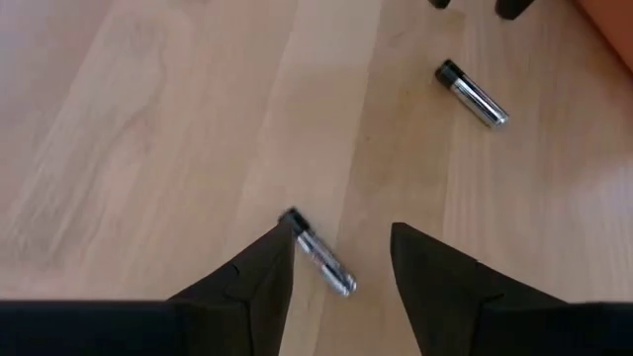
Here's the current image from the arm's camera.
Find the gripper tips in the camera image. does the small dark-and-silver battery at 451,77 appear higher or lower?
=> higher
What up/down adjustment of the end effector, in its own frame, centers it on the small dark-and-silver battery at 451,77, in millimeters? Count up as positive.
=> 50
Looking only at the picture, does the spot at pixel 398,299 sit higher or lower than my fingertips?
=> lower
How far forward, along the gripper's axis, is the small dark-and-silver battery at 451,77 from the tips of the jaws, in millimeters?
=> 76
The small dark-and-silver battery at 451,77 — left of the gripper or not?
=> no
